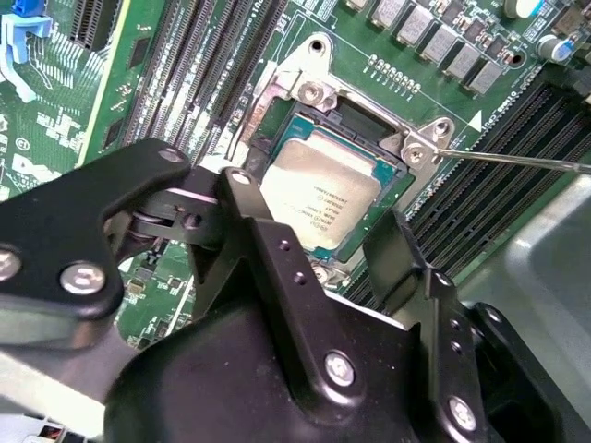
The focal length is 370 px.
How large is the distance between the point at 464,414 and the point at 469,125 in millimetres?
105

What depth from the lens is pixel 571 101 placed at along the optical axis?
0.415 feet

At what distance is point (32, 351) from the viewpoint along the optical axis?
0.187 ft

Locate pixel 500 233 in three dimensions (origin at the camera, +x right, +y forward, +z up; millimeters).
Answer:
(91, 161, -7)

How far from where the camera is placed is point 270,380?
6.3 cm

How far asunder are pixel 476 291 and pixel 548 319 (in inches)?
1.37

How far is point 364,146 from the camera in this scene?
14.0 centimetres

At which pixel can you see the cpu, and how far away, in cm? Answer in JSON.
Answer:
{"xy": [324, 190], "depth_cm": 14.3}

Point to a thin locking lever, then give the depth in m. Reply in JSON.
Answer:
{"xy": [517, 161], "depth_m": 0.108}

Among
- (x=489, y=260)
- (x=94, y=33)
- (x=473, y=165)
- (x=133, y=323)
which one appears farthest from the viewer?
(x=133, y=323)

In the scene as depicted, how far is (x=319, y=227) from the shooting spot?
15.5 cm

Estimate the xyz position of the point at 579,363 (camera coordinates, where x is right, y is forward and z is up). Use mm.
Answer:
(99, 126, -50)

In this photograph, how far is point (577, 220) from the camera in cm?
14.8

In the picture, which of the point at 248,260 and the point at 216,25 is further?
the point at 216,25

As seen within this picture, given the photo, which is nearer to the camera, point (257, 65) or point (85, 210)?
point (85, 210)

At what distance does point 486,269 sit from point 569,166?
0.087 m

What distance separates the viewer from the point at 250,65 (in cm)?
12.6

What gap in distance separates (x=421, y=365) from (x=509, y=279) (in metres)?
0.106

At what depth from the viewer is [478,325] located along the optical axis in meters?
0.109
